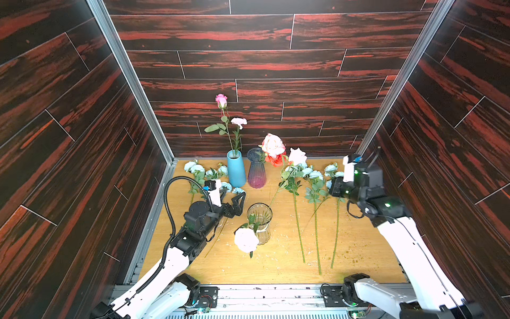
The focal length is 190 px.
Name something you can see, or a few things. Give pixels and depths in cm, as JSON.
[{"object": "small blue flower sprig", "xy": [200, 175], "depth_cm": 109.3}, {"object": "pink carnation flower", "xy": [240, 121], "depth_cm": 90.4}, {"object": "pink rose bud stem", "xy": [221, 99], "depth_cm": 86.1}, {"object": "pink rose leafy stem", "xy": [271, 144], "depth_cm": 67.2}]
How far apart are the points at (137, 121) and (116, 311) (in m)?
0.80
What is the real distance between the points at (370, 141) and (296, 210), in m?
0.61
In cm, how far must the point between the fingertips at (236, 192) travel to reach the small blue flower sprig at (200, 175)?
42.3
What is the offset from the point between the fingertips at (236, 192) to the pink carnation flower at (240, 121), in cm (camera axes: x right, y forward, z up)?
0.5, 15.8, 31.6
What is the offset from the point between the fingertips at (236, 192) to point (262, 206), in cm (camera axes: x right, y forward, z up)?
9.9, 3.5, -5.9
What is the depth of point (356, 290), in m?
0.64
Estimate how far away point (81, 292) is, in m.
0.63
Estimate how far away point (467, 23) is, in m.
0.61
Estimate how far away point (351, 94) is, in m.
0.93
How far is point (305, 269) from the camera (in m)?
0.82
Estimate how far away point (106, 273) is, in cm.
72.6
